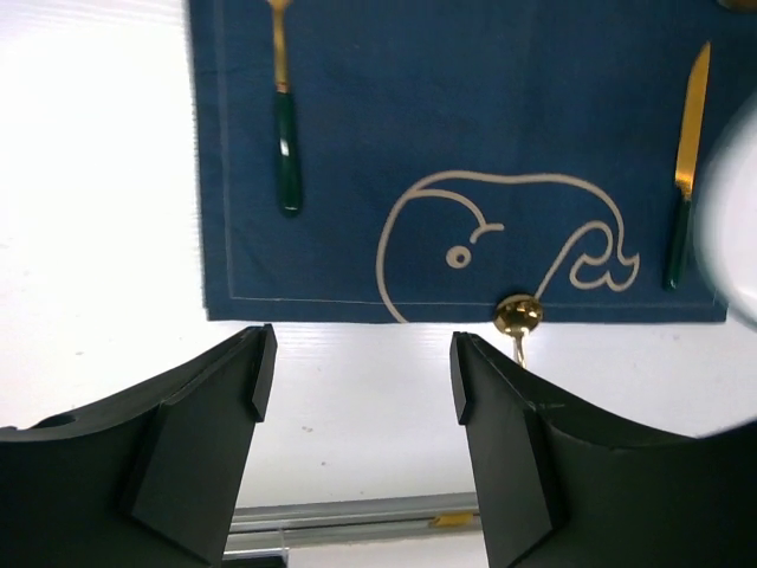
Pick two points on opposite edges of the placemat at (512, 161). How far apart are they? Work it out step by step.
True size ≈ 39.6 cm
Edges: (199, 161), (705, 161)
Size in pixels = 705 - 199 = 506 px
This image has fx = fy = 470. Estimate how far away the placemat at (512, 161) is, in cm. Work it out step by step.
Distance from the camera = focal length × true size / size in pixels = 470 × 39.6 / 506 = 36.8 cm
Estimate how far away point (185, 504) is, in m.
0.09
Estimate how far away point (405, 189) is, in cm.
34.7
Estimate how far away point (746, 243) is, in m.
0.41
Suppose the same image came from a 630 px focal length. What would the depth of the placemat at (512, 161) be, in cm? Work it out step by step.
Distance from the camera = focal length × true size / size in pixels = 630 × 39.6 / 506 = 49.3 cm
